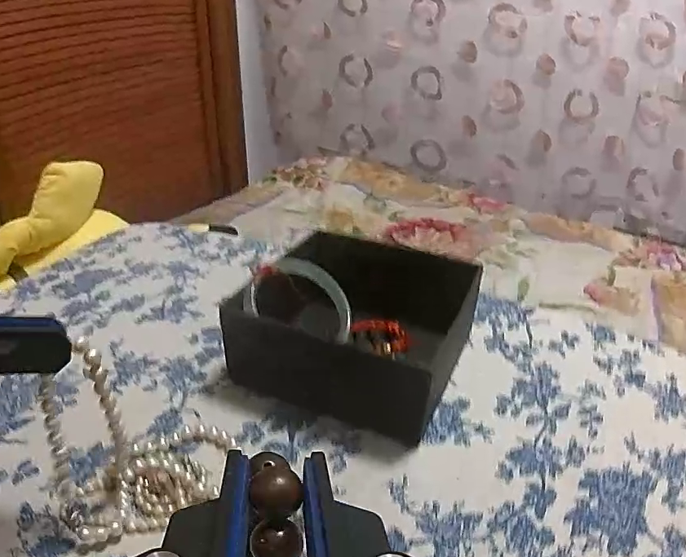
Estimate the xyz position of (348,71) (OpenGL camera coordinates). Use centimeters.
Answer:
(4.7, 92.9, -212.0)

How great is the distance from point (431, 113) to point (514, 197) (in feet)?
1.64

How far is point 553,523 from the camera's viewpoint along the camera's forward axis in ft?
0.71

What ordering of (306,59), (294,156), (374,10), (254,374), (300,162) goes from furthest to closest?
(294,156)
(306,59)
(374,10)
(300,162)
(254,374)

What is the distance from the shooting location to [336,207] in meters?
1.32

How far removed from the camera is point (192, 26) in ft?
3.97

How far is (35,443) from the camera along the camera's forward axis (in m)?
0.25

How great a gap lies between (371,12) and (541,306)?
1.58 m

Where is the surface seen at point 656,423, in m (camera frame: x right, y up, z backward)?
(0.213, -0.087, -0.278)

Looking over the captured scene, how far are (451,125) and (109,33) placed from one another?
1.47 meters

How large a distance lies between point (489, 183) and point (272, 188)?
1.10 meters

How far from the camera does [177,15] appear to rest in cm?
114.8

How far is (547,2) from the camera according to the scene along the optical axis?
1661 millimetres

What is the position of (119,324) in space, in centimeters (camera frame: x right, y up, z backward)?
(-17.4, -3.4, -36.5)

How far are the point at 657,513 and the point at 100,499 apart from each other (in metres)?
0.30

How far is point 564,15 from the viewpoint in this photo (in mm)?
1659

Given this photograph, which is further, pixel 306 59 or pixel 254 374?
pixel 306 59

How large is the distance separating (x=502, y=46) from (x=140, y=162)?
1483mm

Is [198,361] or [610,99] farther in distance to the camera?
[610,99]

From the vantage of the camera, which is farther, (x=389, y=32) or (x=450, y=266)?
(x=389, y=32)

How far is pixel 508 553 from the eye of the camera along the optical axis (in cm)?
20.2

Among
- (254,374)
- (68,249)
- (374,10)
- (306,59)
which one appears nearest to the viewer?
(254,374)

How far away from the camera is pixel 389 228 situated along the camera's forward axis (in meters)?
1.26
